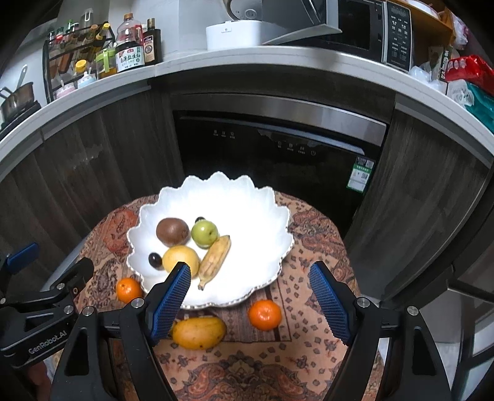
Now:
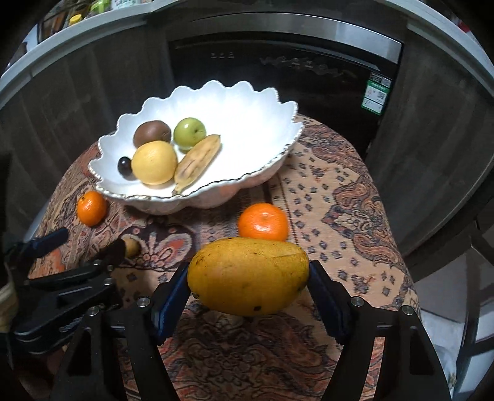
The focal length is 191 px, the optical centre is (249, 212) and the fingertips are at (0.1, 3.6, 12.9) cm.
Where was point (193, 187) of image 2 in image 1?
[212, 281]
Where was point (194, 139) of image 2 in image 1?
[210, 240]
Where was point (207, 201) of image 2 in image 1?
[226, 304]
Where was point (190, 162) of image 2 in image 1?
[209, 264]
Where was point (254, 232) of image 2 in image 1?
[260, 321]
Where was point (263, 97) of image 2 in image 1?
[263, 196]
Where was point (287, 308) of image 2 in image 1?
[280, 362]
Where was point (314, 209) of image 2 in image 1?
[300, 296]
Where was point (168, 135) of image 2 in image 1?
[187, 232]
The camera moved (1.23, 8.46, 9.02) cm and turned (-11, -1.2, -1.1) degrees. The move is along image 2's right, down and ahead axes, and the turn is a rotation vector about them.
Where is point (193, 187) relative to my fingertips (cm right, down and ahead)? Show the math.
Same point in image 1: (212, 281)
Lens distortion: too large to triangulate
Depth: about 22.2 cm
Right of the camera: about -6.7 cm
Down from the camera: about -3.0 cm
Offset = (right, down, depth) - fingertips = (-6.7, -3.0, 22.2) - (0.1, 3.6, 12.9) = (-6.8, -6.6, 9.3) cm
If I closed now, would that point be between the fingertips? no
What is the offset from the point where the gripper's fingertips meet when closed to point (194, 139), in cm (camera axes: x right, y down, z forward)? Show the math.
Same point in image 1: (210, 240)
Lens distortion: too large to triangulate
Depth: about 23.8 cm
Right of the camera: about -7.4 cm
Down from the camera: about -9.8 cm
Offset = (right, down, depth) - fingertips = (-7.4, -9.8, 23.8) - (0.1, 3.6, 12.9) = (-7.5, -13.4, 10.9) cm
If I closed now, would that point be between the fingertips? no
